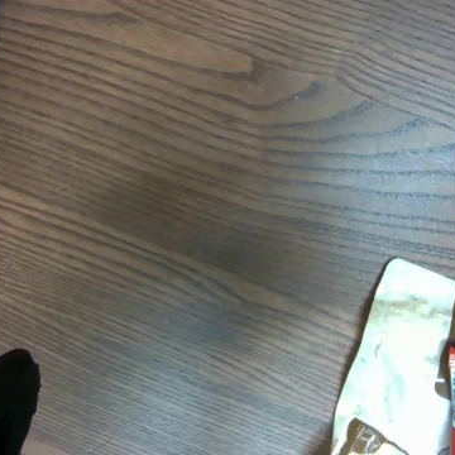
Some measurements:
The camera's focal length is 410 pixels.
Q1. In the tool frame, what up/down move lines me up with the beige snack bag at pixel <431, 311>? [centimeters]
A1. Down: 7.8cm.

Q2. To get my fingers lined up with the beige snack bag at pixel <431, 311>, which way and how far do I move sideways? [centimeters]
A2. Right: 10.7cm.

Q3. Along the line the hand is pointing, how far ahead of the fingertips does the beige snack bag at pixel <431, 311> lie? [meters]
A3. Approx. 0.124m.

